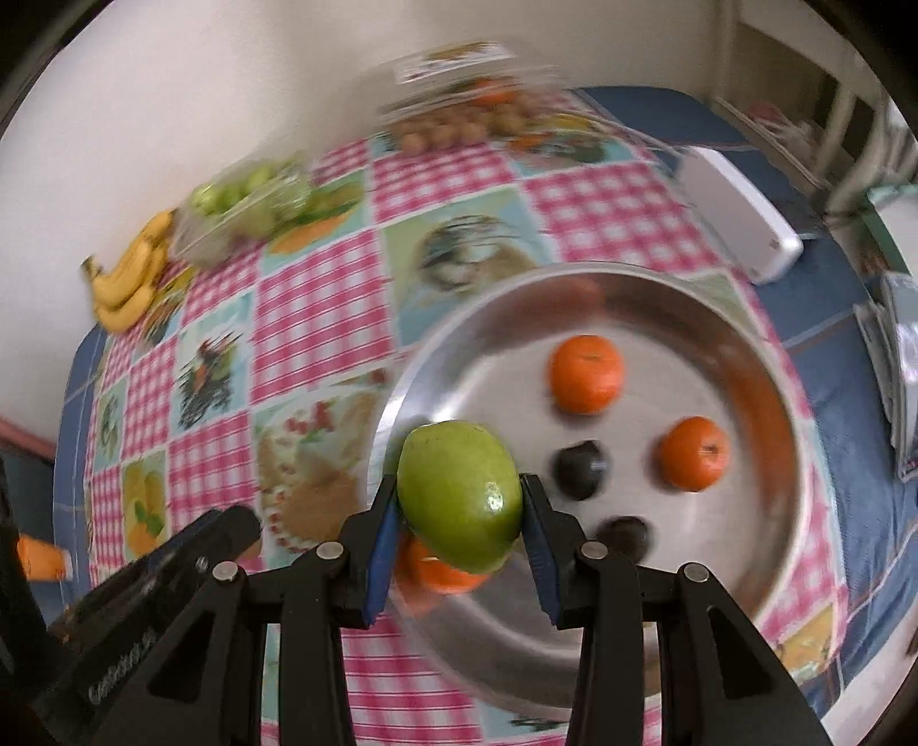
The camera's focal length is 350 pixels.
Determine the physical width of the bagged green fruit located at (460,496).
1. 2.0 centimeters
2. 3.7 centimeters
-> 2
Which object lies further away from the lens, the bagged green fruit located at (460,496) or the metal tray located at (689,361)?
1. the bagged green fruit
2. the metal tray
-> 2
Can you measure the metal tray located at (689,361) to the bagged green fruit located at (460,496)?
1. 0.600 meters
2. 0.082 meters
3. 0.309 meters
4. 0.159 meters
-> 4
